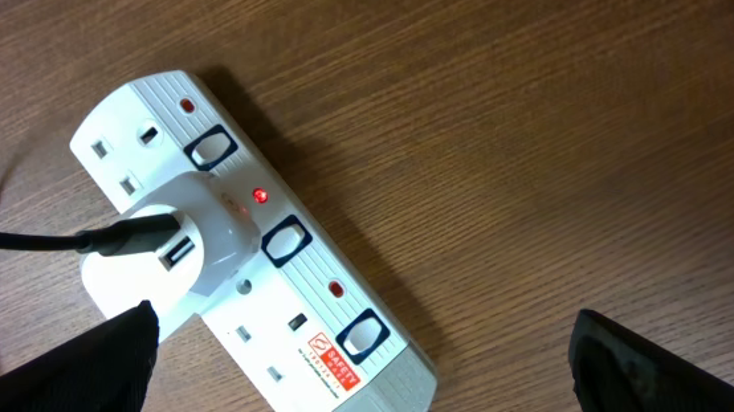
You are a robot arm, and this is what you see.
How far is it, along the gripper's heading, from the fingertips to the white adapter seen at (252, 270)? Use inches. 3.3
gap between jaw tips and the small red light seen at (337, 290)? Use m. 0.099
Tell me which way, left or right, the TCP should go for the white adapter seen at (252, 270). left
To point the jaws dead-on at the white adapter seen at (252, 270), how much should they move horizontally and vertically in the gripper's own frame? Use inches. left: 2.0, down: 1.9
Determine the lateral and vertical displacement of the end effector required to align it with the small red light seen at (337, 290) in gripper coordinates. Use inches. left: 0.5, down: 2.2
